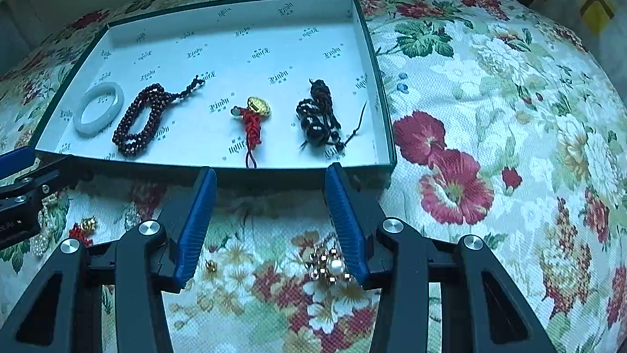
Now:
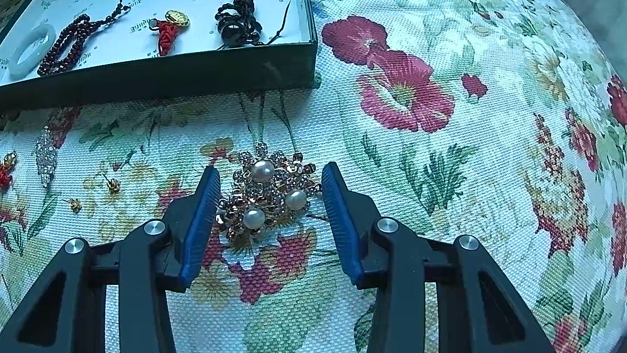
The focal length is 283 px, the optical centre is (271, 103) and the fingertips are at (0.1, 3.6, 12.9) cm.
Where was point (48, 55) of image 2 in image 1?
[122, 124]
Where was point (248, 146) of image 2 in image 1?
[332, 238]
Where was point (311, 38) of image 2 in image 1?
[391, 157]
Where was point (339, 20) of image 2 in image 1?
[405, 116]
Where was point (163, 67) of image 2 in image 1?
[262, 172]
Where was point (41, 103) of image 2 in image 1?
[119, 174]
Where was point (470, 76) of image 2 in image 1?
[509, 169]
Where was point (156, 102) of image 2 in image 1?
[246, 192]
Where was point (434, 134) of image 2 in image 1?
[474, 226]
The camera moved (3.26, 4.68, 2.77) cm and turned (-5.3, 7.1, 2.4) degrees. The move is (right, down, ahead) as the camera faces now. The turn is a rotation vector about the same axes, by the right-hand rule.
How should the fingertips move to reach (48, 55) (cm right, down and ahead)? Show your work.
Same point in image 1: (122, 124)
Lens distortion: too large to triangulate
Estimated depth ≈ 19.2 cm
Right of the camera ≈ -20.0 cm
Down from the camera ≈ -4.2 cm
Offset = (right, down, depth) − fingertips = (-20.0, -4.2, 19.2) − (0.1, 3.6, 12.9) = (-20.1, -7.8, 6.3) cm
Between the fingers? no
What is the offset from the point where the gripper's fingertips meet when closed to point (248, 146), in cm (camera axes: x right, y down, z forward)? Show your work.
Same point in image 1: (332, 238)
Lens distortion: too large to triangulate
Estimated depth ≈ 14.4 cm
Right of the camera = (x − centre x) × depth / focal length = (248 − 271) × 14.4 / 283 = -1.2 cm
Down from the camera = (y − centre y) × depth / focal length = (146 − 103) × 14.4 / 283 = 2.2 cm
Offset = (right, down, depth) − fingertips = (-1.2, 2.2, 14.4) − (0.1, 3.6, 12.9) = (-1.3, -1.4, 1.5) cm
Between the fingers? no
